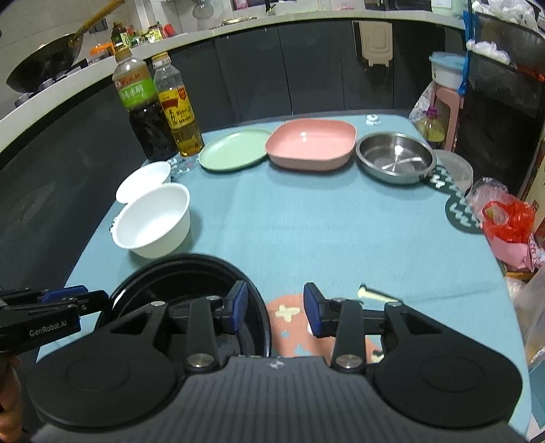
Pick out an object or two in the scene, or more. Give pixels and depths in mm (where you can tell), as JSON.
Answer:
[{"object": "curved white counter", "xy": [238, 25], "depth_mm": 1126}, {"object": "pink stool", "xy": [453, 120], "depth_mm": 844}, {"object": "teal cartoon-print cloth", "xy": [324, 222], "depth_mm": 300}, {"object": "wok", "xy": [44, 64]}]

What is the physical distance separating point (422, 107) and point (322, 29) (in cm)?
72.2

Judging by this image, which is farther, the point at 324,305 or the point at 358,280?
the point at 358,280

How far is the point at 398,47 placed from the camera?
1.12 meters

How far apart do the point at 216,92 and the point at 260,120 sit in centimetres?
41.1

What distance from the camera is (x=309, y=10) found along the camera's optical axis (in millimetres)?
1391

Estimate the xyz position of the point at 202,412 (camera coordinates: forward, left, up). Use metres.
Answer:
(0.038, 0.014, -0.036)

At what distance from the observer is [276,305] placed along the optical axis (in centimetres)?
23.3

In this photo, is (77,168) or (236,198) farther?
(77,168)

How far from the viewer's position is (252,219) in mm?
324

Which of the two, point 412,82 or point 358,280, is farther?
point 412,82

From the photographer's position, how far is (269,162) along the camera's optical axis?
412mm

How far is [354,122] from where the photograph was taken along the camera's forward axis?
47.4 centimetres

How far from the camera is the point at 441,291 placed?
0.670 ft

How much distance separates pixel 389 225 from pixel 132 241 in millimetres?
331

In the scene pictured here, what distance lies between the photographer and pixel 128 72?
0.35 meters

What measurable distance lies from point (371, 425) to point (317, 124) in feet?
1.52

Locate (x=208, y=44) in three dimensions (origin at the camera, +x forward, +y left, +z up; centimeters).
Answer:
(113.9, 38.1, 104.0)
